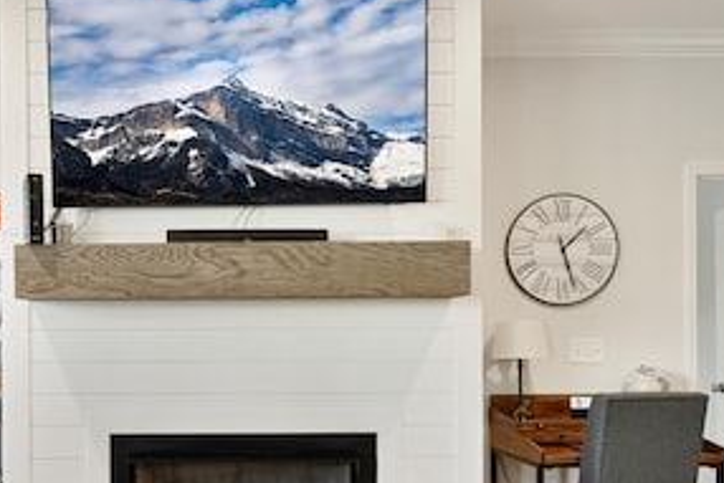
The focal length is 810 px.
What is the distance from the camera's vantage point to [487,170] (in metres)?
4.14

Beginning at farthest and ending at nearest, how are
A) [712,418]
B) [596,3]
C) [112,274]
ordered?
[712,418], [596,3], [112,274]

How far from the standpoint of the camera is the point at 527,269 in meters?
4.12

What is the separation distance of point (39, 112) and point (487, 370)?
92.3 inches

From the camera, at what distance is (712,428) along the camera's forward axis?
18.1 feet

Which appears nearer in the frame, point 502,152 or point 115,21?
point 115,21

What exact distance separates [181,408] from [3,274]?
2.80ft

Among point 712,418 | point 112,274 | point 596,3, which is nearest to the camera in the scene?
point 112,274

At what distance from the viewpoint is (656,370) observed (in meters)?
4.06

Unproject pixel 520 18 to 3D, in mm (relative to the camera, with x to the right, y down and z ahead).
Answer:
(694, -1000, 4044)

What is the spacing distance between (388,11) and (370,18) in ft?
0.24

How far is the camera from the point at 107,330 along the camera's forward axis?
9.69ft

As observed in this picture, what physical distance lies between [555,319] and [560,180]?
68 centimetres

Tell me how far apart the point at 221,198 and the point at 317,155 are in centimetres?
40

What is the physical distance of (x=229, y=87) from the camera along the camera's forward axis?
3122mm

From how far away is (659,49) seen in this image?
4326 mm

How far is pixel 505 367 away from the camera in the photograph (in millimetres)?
4032

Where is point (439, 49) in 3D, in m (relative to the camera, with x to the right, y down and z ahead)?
(0.27, -0.72, 3.29)

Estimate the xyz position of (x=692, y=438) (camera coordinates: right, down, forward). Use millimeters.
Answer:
(1249, 774, 3286)

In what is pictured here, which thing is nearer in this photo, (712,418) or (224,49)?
(224,49)

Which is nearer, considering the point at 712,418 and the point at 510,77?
the point at 510,77

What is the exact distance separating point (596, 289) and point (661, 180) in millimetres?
623

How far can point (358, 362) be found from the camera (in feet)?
10.1
